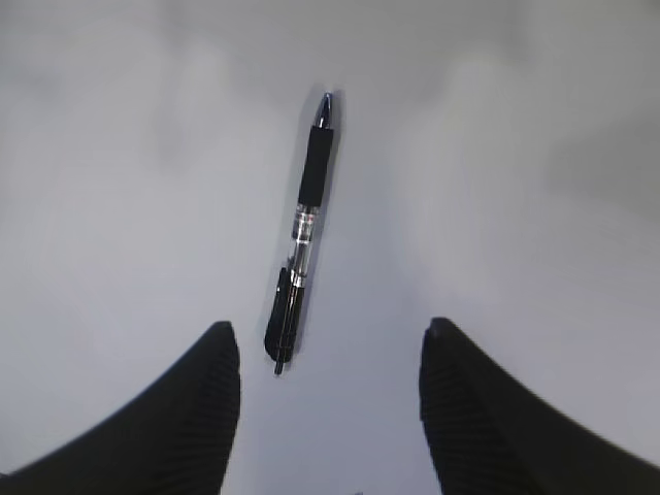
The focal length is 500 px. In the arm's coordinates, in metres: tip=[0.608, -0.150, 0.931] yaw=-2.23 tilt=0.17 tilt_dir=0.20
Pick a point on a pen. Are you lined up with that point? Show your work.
Pen: at (302, 232)
Spot straight below the gripper: (357, 195)
Gap right in the picture ≈ -0.026 m
Gap up in the picture ≈ -0.017 m
Picture right, in the arm's axes = (cos(yaw), sin(yaw)) = (cos(-2.23), sin(-2.23)) = (-0.612, -0.790)
Picture up, in the arm's axes = (-sin(yaw), cos(yaw)) = (0.790, -0.612)
Move = gap right · picture right + gap up · picture up = -0.026 · (-0.612, -0.790) + (-0.017) · (0.790, -0.612) = (0.002, 0.031) m
Goal = tip + move = (0.608, -0.150) + (0.002, 0.031) = (0.610, -0.119) m
Distance to move = √(0.002² + 0.031²) = 0.031 m
Lined up (within 0.02 m)? 0.031 ≥ 0.02, so no
